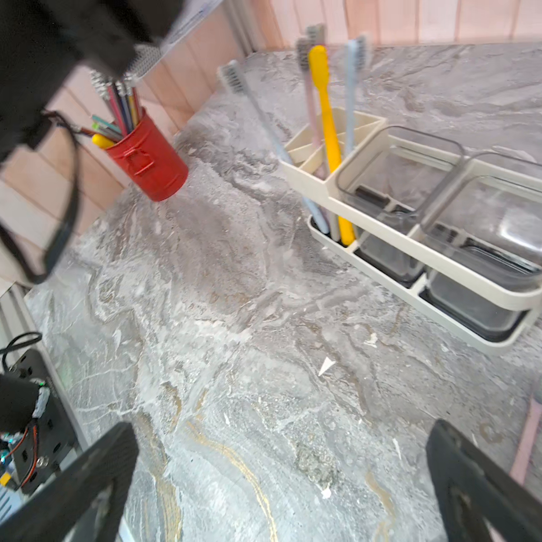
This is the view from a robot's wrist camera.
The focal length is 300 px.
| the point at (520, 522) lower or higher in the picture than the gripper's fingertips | lower |
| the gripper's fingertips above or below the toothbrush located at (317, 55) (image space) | below |
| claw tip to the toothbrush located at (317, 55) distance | 227 mm |
